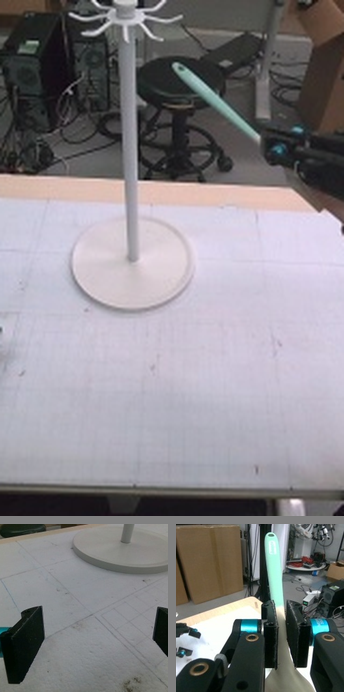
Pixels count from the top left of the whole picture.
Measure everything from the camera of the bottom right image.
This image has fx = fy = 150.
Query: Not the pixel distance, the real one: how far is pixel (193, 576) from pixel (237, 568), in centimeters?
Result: It comes to 60.7 centimeters.
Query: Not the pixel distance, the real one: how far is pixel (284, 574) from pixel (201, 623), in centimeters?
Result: It comes to 249.8 centimeters.
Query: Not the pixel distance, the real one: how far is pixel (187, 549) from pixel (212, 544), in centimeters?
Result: It comes to 28.5 centimeters.
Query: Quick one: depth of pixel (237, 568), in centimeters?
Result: Approximately 218.5 centimeters.
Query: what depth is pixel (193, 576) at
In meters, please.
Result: I'd say 1.875 meters.
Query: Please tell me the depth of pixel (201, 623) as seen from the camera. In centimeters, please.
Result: 66.6 centimeters.
